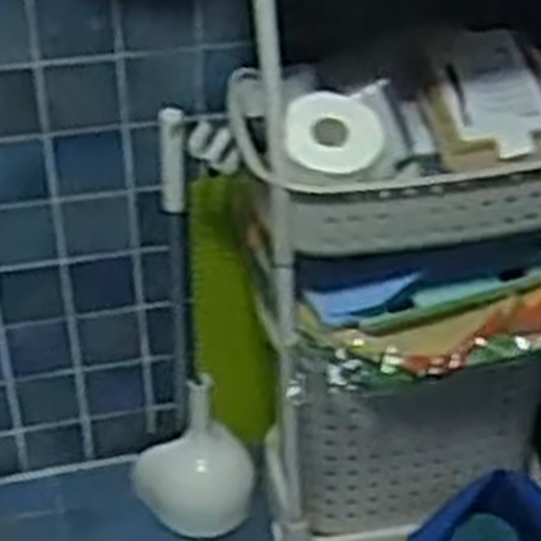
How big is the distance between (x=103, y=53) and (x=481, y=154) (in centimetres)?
48.5

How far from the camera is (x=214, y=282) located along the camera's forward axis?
1.656 meters

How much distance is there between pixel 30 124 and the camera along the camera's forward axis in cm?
153.7

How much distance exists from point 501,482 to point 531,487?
0.149 feet

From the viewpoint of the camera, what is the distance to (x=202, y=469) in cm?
177.7

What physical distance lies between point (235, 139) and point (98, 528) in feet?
2.213

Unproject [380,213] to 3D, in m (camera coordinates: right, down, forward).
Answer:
(0.121, -0.063, 1.309)

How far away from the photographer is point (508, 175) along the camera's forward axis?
4.282 feet

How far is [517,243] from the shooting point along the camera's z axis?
1.404 meters

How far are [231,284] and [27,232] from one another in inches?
11.10

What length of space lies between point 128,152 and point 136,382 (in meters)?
0.395

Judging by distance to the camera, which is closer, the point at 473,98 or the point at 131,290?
the point at 473,98

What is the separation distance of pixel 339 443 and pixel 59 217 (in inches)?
18.95

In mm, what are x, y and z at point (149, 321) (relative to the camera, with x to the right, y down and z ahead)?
(-176, 76, 1757)

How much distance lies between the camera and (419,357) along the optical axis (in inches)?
55.82

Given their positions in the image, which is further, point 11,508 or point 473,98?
point 11,508

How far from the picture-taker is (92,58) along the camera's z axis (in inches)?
58.61

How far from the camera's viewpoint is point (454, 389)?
1554 millimetres

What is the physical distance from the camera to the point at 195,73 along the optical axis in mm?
1515

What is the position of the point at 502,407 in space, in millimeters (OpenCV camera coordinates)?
(314, 186, 1596)
